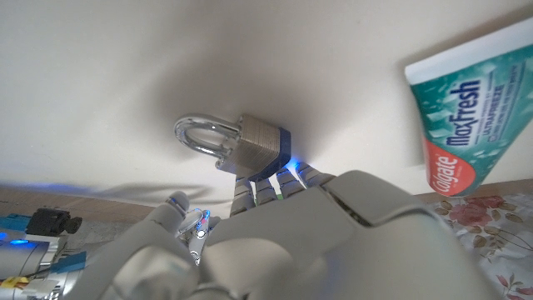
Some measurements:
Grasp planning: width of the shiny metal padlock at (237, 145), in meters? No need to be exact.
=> 0.04
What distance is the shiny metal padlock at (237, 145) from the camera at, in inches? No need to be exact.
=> 4
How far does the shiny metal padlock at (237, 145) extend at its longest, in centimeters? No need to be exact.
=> 7
